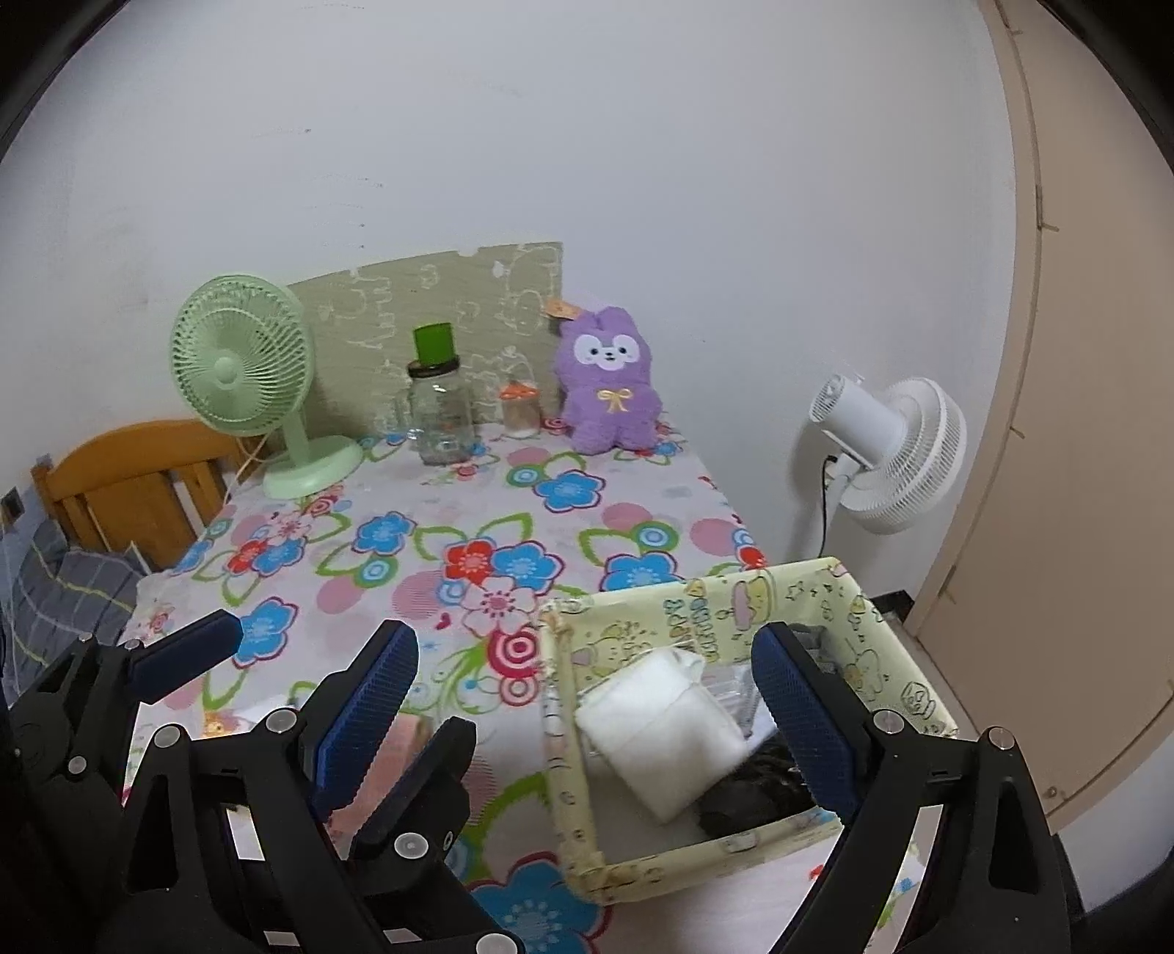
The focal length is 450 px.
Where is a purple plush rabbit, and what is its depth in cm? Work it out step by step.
Position in the image: (605, 359)
Edge pixels: (564, 388), (649, 374)
Size in the image = sqrt((649 - 564)^2 + (388 - 374)^2) = 86 px
Real size ≈ 12.1 cm
Depth = focal length * real size / size in the image = 450 * 12.1 / 86 = 63.3 cm
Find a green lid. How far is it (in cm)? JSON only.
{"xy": [434, 339], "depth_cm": 52.7}
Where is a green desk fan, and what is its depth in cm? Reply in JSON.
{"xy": [242, 346], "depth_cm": 39.4}
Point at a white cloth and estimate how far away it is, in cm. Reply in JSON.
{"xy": [658, 726], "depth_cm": 22.3}
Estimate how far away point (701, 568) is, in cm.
41.6
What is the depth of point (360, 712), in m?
0.077
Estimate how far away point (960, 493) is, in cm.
93.0
